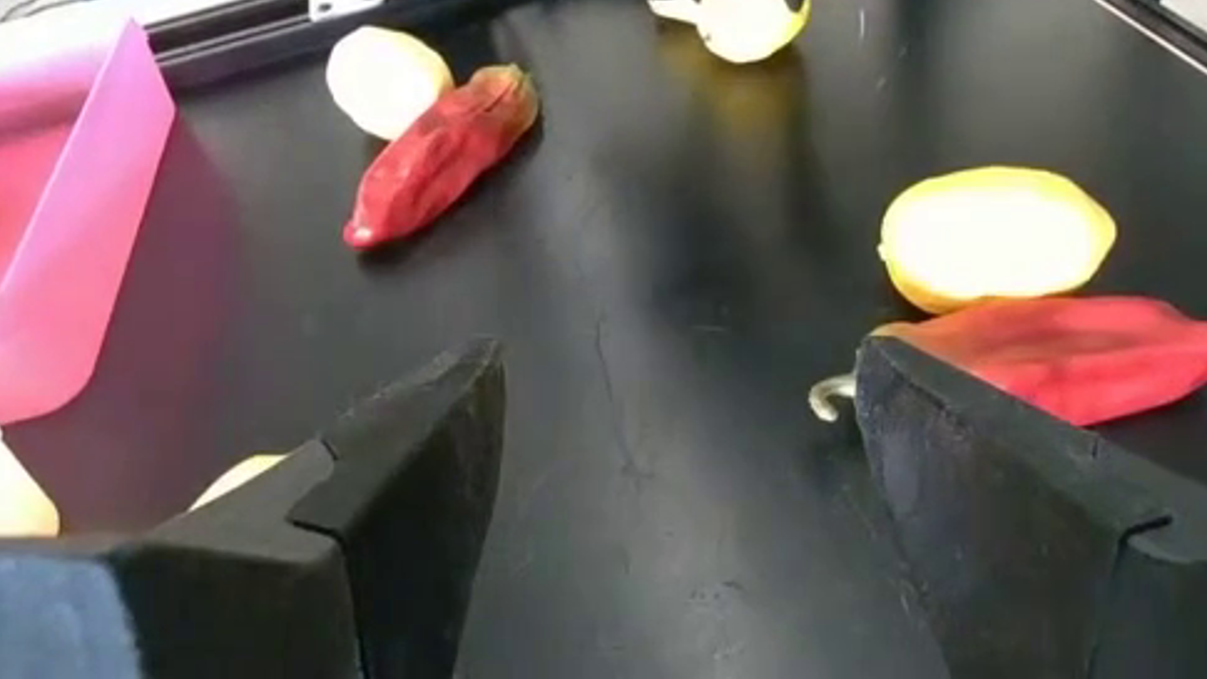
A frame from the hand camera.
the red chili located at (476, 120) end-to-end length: 4.9in
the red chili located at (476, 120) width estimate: 1.5in
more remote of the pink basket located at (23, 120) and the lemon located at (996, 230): the pink basket
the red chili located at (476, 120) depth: 15.8in
